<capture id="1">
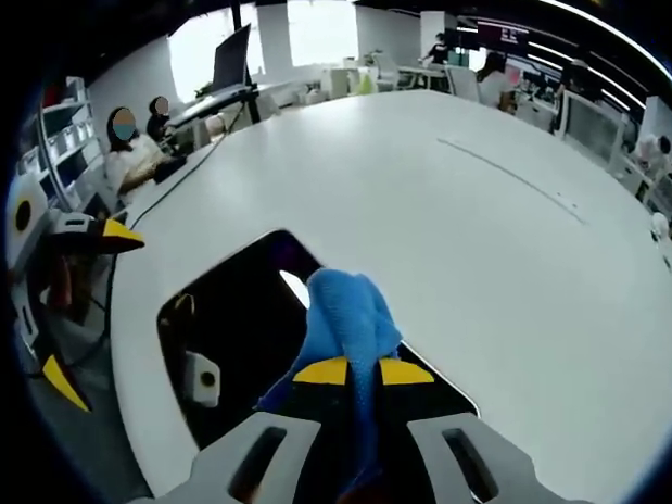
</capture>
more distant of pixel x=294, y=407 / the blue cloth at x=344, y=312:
the blue cloth at x=344, y=312
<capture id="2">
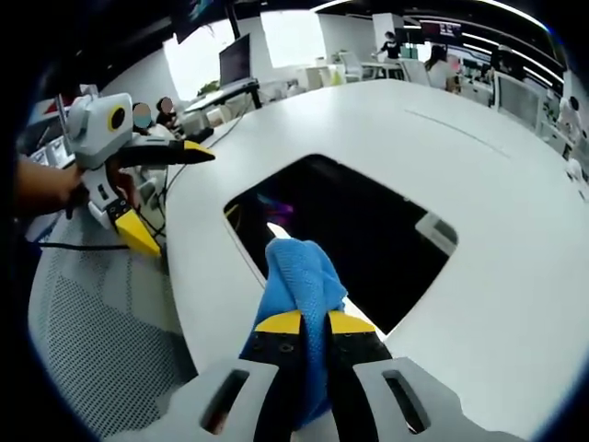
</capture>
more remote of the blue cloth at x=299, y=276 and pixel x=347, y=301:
pixel x=347, y=301
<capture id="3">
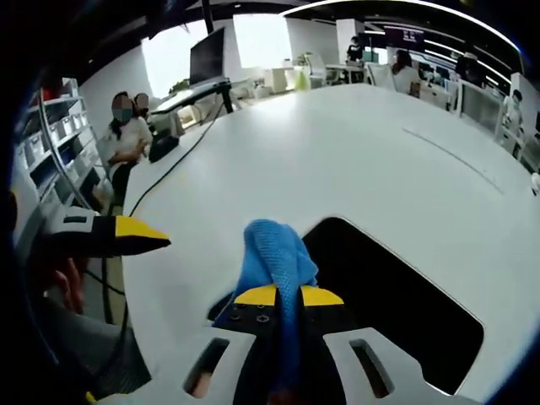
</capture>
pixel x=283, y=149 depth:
28.8 centimeters
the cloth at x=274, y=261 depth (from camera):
11.0 centimeters
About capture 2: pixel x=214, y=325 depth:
14.0 centimeters
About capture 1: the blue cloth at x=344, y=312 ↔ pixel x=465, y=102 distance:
91.7 centimeters
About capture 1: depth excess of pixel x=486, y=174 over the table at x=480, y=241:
7.9 centimeters
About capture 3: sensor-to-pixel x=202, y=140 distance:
38.6 centimeters
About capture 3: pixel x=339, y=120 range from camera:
35.9 centimeters
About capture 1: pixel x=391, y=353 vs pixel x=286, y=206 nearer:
pixel x=391, y=353
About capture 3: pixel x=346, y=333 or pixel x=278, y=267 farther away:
pixel x=278, y=267
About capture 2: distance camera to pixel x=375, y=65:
243.1 centimeters
